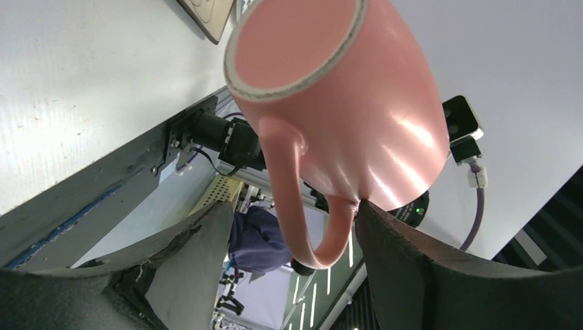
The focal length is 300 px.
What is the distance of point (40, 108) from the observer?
0.223 m

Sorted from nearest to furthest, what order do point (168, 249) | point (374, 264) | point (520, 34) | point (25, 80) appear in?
point (168, 249)
point (374, 264)
point (25, 80)
point (520, 34)

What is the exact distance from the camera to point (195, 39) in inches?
18.44

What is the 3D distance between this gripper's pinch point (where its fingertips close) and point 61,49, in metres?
0.218

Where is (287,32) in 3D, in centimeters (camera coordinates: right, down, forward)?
(-0.3, -5.1, 11.1)

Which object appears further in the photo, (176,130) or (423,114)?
(176,130)

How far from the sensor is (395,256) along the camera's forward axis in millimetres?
89

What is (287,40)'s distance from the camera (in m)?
0.110

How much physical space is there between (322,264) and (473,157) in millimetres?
215

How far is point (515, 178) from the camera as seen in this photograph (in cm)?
74.2

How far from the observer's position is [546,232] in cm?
198.6

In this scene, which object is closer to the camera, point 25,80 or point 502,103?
point 25,80

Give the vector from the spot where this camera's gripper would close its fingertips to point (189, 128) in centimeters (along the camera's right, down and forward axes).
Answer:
(-18.0, -8.6, 36.1)

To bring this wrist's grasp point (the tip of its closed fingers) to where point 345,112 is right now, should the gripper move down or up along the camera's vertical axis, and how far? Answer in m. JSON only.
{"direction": "up", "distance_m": 0.038}

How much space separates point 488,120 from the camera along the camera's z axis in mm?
715

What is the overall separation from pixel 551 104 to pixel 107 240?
0.927 meters

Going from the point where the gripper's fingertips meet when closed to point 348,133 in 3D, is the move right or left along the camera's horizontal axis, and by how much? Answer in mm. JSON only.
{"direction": "right", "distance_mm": 22}

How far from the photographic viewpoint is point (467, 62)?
0.689 meters

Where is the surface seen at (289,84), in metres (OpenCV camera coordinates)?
(-0.002, -0.028, 0.102)

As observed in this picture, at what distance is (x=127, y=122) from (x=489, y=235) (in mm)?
886

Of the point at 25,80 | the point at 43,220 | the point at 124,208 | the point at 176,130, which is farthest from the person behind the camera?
the point at 176,130

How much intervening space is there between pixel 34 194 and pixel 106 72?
0.127 m

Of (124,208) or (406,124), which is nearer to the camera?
(406,124)

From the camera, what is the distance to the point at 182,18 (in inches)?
15.97

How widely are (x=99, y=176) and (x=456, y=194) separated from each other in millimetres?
745

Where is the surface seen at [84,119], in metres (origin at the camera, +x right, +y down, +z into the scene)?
(-0.200, -0.045, 0.280)

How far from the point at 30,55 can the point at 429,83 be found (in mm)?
251
